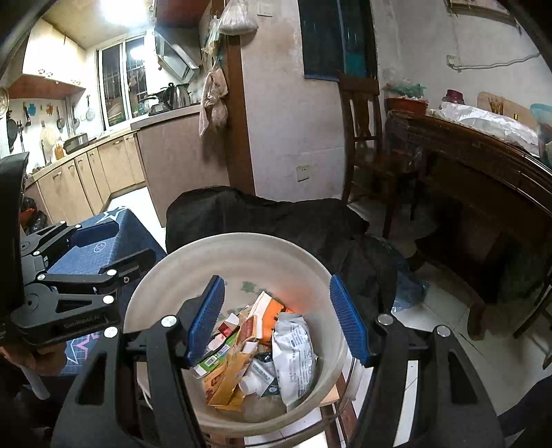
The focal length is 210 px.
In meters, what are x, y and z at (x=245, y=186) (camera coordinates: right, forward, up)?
(-0.181, 1.123, 0.220)

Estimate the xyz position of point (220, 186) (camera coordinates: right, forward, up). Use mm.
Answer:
(-335, 1170, 232)

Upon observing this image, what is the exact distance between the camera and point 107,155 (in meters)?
1.851

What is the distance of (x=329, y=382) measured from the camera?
13.3cm

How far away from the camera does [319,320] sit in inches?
9.73

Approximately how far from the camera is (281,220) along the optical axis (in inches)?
41.96

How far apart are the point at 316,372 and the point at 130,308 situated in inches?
9.30

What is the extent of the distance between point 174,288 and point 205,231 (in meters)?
0.628

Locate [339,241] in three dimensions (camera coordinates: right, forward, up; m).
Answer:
(0.272, 0.903, -0.062)

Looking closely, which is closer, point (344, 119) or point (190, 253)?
point (190, 253)

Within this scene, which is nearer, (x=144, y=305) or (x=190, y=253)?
(x=144, y=305)

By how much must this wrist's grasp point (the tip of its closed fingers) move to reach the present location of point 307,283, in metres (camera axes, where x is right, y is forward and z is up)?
(0.037, 0.130, -0.035)

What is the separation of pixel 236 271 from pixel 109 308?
0.240m

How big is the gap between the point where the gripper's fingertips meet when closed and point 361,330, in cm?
6.4

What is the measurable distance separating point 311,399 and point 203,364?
0.228m

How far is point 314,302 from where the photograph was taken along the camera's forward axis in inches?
10.09

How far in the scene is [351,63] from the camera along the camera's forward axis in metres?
1.141

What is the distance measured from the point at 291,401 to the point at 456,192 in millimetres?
620

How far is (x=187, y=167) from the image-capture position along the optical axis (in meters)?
1.144

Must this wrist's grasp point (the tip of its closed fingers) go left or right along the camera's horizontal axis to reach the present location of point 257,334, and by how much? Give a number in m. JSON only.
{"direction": "left", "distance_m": 0.029}

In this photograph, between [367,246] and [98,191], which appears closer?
[367,246]

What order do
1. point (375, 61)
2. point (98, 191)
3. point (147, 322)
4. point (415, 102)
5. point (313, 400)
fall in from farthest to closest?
point (98, 191), point (375, 61), point (415, 102), point (147, 322), point (313, 400)

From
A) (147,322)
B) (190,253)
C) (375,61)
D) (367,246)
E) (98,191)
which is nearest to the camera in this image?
(147,322)

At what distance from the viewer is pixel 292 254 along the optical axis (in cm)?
26.5

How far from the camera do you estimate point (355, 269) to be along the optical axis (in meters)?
0.735

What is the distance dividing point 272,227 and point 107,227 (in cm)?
71.9

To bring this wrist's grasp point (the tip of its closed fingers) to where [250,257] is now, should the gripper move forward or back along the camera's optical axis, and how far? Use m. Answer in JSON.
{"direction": "forward", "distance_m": 0.174}
